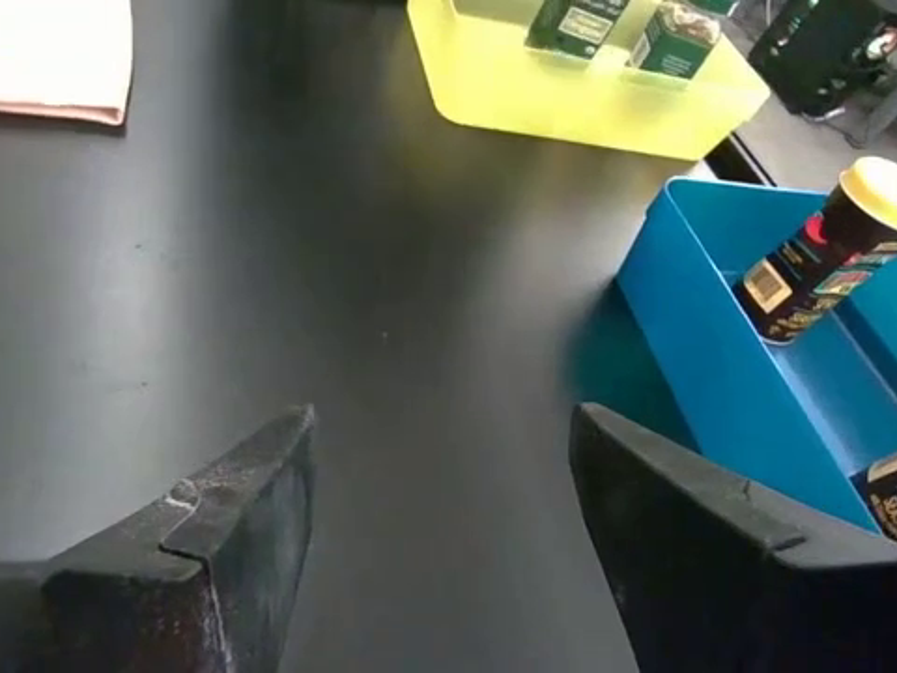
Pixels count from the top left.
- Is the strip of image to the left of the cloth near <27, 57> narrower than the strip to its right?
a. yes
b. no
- a.
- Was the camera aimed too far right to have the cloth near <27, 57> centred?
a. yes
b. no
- a.
